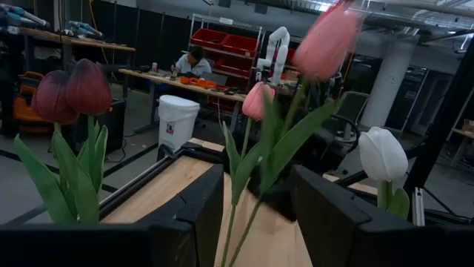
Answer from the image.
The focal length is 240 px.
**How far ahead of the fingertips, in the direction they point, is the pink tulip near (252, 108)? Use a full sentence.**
Projected onto the approach axis, the distance from the fingertips to the pink tulip near (252, 108) comes to 0.188 m.

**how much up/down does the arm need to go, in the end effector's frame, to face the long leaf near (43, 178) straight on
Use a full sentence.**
The end-effector-frame vertical offset from the gripper line to the long leaf near (43, 178) comes out to 0.048 m down.

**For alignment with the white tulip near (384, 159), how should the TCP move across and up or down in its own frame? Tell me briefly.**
Move 0.114 m right and 0.034 m down.

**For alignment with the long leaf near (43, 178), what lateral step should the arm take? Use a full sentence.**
The lateral move that lines the hand up with the long leaf near (43, 178) is 0.178 m left.

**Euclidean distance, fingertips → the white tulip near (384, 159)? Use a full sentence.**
The white tulip near (384, 159) is located 0.148 m from the end effector's fingertips.

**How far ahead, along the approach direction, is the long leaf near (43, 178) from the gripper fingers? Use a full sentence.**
Measured along the approach axis, the fingertips are short of the long leaf near (43, 178) by 0.081 m.

